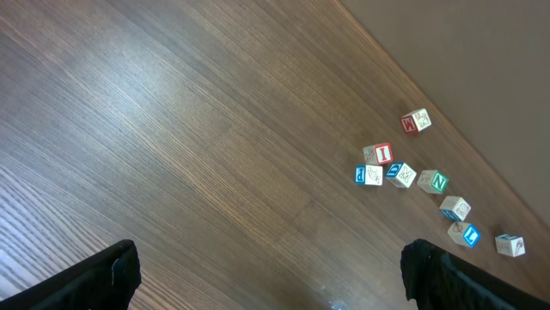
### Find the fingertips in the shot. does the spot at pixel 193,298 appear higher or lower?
lower

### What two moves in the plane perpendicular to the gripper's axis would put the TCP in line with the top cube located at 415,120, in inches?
right by 9.0 in and down by 3.1 in

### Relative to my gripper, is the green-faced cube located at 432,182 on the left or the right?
right

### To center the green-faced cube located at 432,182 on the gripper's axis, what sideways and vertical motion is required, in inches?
right by 10.2 in and down by 6.7 in

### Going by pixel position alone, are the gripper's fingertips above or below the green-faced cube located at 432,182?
below

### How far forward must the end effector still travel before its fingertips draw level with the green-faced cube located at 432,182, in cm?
32.4 cm

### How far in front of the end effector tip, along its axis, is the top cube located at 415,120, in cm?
36.8 cm

